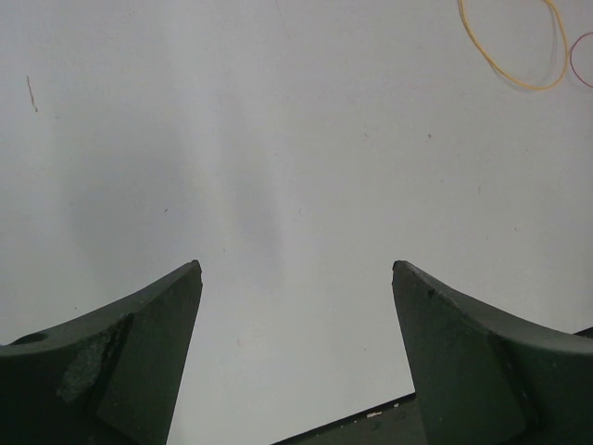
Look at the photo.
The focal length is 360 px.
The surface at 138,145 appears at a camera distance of 0.281 metres.
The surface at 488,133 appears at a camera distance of 0.381 metres.
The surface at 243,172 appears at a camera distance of 0.306 metres.
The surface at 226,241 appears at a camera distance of 0.303 metres.
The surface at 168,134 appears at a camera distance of 0.288 metres.
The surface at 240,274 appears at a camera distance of 0.306 metres.
